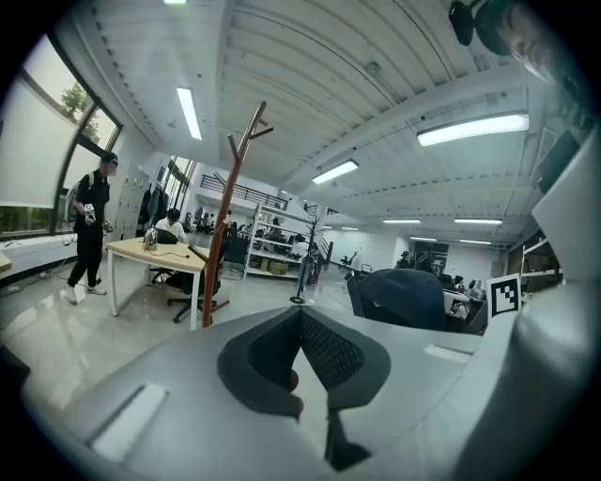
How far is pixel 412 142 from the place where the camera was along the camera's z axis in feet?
4.685

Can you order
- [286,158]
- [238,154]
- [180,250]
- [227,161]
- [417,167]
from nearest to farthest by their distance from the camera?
[238,154]
[180,250]
[417,167]
[286,158]
[227,161]

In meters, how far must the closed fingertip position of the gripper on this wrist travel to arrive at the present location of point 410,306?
0.184

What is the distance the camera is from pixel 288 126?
1870 mm

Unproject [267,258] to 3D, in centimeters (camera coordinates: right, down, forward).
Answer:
(-79.3, 56.5, 366.0)

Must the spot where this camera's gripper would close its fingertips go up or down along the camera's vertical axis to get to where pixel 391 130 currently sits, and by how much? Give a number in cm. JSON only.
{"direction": "up", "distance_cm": 145.8}

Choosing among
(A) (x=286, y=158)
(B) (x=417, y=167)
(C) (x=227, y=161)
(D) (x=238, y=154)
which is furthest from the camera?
(C) (x=227, y=161)

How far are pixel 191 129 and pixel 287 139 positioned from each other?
1614 millimetres

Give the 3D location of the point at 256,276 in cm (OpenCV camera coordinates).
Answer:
(-105.2, 102.3, 354.6)

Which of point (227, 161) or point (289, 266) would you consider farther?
point (289, 266)

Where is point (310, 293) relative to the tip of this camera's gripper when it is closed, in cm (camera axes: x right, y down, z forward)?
(29.7, 127.2, 309.3)

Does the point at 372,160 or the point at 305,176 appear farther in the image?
the point at 305,176

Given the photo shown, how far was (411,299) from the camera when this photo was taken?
174 mm

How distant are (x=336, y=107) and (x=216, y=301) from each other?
308.6 centimetres

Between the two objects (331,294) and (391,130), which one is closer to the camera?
(391,130)

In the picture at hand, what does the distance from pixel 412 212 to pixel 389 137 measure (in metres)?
3.286

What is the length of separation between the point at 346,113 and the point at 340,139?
1.640 ft

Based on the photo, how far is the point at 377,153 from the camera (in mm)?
1956

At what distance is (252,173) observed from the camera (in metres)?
3.687

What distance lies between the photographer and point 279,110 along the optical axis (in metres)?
1.565

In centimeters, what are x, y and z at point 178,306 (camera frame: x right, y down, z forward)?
(-148.9, 87.5, 137.6)

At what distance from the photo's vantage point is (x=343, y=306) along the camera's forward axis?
2.770m

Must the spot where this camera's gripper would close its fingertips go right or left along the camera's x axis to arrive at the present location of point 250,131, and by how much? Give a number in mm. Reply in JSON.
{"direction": "left", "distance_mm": 191}

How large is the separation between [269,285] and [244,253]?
0.924 meters

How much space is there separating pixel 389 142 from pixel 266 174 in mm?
3159

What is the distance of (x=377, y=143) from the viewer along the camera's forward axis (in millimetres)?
1726

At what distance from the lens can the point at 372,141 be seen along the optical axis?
173.0cm
